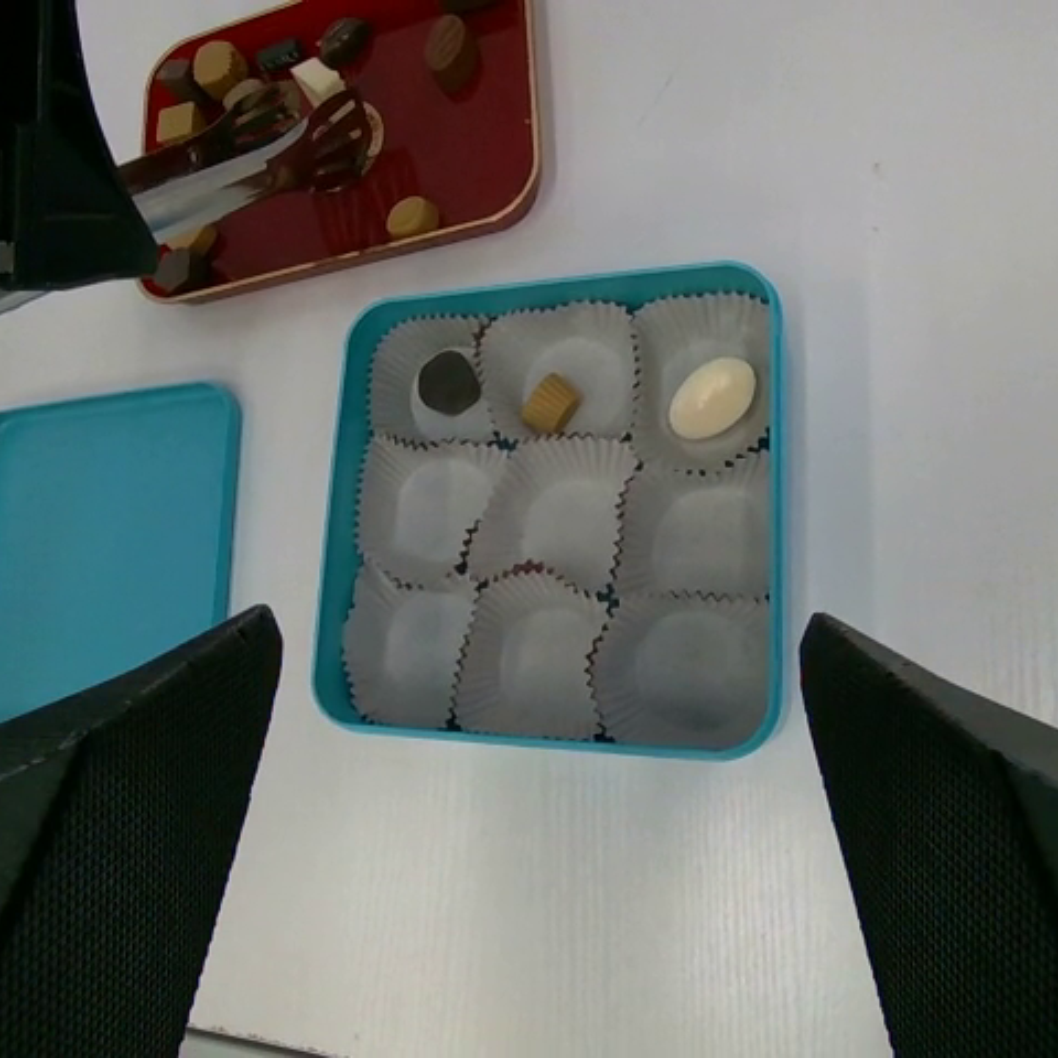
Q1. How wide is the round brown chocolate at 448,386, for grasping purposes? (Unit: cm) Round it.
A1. 3 cm

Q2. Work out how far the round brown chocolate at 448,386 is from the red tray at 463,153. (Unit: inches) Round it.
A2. 5 in

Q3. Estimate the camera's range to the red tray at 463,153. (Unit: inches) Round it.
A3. 17 in

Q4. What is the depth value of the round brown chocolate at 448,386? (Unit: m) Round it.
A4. 0.40 m

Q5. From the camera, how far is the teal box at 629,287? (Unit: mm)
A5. 352 mm

